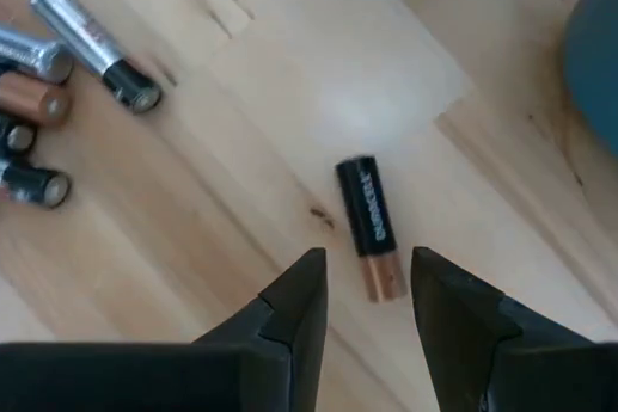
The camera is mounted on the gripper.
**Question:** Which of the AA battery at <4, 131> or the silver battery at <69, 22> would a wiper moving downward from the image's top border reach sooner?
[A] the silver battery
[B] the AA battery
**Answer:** [A] the silver battery

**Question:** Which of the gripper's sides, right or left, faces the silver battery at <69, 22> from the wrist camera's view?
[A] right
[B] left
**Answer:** [B] left

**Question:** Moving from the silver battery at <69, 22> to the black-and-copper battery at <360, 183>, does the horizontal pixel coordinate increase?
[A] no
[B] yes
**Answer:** [B] yes

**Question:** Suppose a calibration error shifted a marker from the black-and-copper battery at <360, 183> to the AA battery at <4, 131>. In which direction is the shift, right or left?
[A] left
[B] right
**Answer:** [A] left

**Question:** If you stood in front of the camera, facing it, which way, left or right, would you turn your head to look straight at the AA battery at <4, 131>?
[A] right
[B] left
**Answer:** [A] right

